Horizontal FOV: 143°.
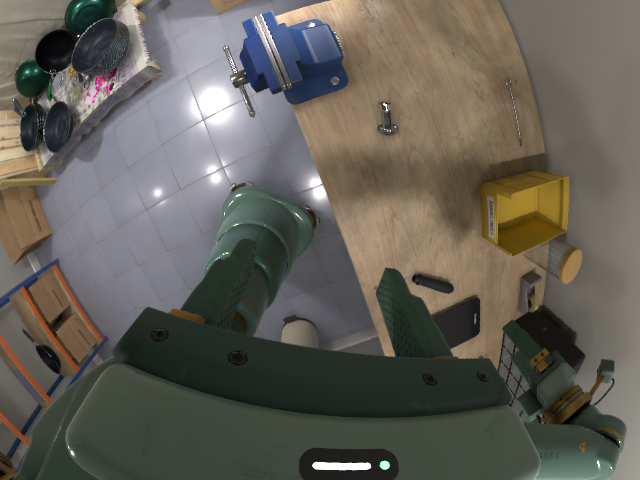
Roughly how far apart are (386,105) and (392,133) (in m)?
0.06

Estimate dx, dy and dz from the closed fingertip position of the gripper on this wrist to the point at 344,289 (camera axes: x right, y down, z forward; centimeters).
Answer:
(15.8, 30.2, 147.4)

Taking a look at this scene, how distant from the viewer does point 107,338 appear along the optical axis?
1715 mm

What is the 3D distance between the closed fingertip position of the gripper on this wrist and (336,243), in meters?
1.36

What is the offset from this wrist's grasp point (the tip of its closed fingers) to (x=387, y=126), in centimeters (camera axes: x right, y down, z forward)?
(13.8, -24.9, 32.5)

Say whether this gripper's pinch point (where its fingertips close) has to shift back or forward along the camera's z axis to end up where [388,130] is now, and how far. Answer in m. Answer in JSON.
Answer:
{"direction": "forward", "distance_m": 0.322}

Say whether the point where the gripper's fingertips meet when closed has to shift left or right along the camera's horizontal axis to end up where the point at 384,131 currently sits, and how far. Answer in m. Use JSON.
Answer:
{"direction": "right", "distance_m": 0.130}

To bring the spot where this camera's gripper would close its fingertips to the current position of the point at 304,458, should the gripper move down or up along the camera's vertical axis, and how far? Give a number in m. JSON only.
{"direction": "down", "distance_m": 0.021}

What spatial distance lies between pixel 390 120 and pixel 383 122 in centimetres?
1.6

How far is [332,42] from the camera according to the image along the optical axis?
14.06 inches

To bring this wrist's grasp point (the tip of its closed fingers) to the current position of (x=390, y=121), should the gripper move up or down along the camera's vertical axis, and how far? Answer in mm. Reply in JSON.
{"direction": "up", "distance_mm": 258}

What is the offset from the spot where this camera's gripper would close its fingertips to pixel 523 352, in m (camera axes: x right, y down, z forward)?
(0.251, 0.121, 0.072)

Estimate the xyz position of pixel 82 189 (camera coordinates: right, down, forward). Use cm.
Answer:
(-171.8, -36.5, 126.4)

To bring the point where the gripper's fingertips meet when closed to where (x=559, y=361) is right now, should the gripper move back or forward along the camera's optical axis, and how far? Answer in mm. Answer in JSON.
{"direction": "forward", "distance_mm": 25}

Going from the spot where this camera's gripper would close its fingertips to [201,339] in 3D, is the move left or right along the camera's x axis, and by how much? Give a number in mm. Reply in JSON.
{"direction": "left", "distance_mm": 29}

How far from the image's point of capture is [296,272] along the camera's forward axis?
156.4cm

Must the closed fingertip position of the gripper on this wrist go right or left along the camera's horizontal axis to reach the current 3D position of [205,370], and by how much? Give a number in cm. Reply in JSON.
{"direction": "left", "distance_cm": 2.5}

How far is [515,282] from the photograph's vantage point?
0.65 m

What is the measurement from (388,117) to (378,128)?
0.110ft

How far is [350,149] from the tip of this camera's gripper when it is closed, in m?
0.40
